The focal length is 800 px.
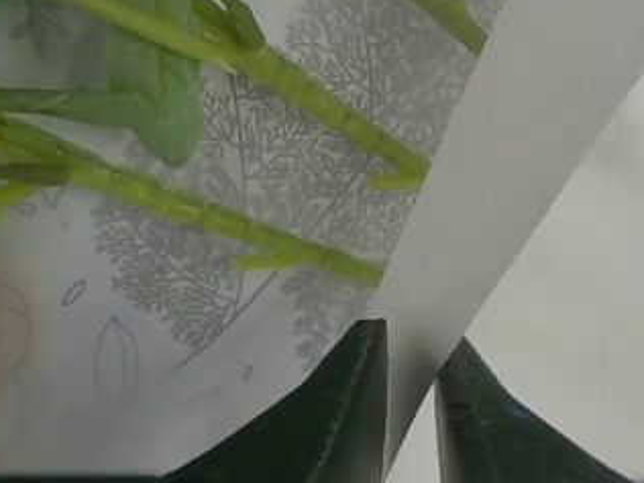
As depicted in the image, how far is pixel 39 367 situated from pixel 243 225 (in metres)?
0.05

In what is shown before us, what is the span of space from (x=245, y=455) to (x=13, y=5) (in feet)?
0.30

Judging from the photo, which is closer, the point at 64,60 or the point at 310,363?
the point at 64,60

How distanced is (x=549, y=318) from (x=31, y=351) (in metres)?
0.12

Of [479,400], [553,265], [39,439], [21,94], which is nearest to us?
[479,400]

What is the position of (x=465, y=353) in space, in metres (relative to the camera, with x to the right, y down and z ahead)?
(0.023, 0.017, 0.123)

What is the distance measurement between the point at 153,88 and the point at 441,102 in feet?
0.23

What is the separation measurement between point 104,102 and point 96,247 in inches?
1.55

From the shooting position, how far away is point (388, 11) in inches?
6.41

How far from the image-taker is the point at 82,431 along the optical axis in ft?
0.56

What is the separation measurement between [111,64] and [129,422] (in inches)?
3.20

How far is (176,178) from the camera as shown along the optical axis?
159mm

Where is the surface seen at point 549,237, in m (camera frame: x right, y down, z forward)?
(0.058, -0.001, 0.198)

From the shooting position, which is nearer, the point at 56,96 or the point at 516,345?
the point at 56,96

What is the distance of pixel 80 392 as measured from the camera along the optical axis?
0.17 m

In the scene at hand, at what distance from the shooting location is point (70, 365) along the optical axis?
16.5cm

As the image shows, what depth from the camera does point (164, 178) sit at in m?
0.16

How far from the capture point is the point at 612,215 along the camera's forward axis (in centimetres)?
20.4

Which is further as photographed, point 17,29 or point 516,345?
point 516,345

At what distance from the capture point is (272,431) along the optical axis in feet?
0.31

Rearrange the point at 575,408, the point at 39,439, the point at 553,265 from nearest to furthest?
1. the point at 39,439
2. the point at 553,265
3. the point at 575,408

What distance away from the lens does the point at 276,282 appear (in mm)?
175

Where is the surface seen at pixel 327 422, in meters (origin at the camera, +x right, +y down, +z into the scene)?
(0.001, 0.021, 0.095)
